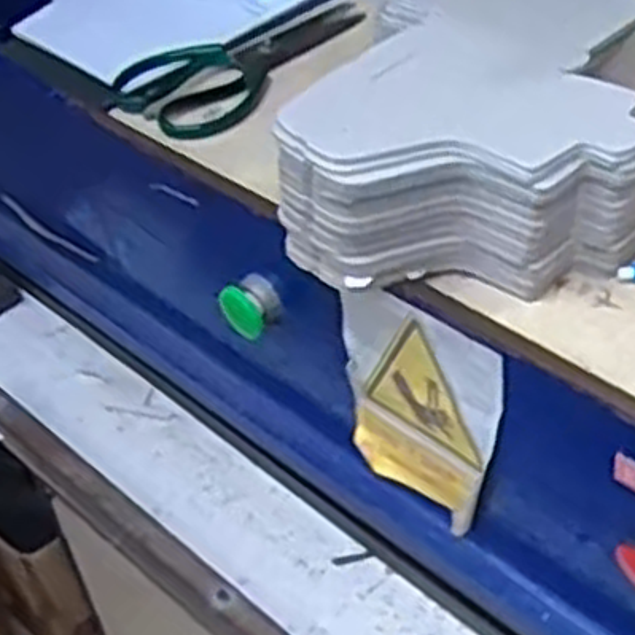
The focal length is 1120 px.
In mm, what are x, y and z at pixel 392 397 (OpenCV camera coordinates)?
(47, 50, 706)

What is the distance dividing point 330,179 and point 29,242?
511 millimetres

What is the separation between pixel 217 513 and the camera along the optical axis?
875 millimetres

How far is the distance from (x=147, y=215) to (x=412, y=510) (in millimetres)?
317

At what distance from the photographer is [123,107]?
821 millimetres

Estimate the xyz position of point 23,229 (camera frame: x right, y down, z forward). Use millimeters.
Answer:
(-264, -78, 1035)

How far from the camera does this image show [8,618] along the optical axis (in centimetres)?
181.7

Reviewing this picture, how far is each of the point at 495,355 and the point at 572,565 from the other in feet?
0.48

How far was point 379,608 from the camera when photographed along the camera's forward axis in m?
0.79

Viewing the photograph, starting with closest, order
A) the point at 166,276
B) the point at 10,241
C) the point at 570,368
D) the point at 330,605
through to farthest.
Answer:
the point at 570,368, the point at 330,605, the point at 166,276, the point at 10,241

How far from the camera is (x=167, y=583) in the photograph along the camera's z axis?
0.84 metres

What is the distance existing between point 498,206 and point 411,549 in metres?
0.27

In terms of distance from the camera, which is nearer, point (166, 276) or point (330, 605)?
point (330, 605)

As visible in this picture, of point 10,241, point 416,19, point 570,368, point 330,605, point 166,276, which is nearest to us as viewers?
point 570,368

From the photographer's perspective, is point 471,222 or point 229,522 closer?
point 471,222

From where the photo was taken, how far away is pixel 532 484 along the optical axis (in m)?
0.66

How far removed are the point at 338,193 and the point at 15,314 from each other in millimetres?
562

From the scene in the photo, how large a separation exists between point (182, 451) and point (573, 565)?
0.38m

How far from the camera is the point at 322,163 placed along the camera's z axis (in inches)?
23.16

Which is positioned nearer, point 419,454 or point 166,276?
point 419,454

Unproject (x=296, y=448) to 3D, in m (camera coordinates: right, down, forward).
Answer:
(-0.015, 0.097, 0.840)

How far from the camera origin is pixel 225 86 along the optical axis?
82.4 cm

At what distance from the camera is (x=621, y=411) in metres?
0.55
